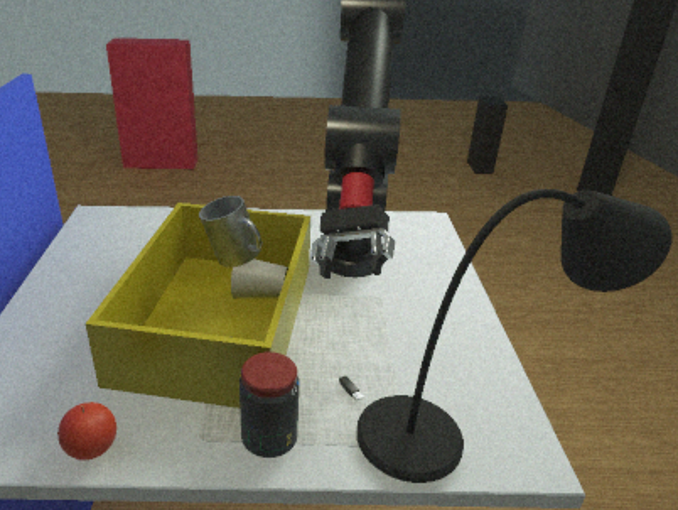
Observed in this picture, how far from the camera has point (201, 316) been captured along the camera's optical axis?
98.2cm

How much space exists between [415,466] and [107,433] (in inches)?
15.35

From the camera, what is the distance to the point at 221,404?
816mm

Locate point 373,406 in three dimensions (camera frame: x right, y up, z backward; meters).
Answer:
(0.046, -0.212, -0.817)

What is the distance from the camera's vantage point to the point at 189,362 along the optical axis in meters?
0.78

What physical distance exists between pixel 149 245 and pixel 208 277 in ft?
0.54

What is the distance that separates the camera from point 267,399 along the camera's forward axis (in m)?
0.69

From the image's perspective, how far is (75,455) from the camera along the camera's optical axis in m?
0.69

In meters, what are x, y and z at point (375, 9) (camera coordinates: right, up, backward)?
(0.059, 0.420, -0.992)

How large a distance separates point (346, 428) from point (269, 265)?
328mm

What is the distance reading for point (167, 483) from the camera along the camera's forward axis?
70.2 cm

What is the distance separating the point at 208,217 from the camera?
0.99 meters

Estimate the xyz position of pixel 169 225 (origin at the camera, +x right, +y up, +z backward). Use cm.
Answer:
(-31.1, 5.3, -102.5)

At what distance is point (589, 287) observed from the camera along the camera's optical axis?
70.6 cm

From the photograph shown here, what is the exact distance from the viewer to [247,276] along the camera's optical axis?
3.242ft

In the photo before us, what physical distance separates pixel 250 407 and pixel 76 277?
0.55 m

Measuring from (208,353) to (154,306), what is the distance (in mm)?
272
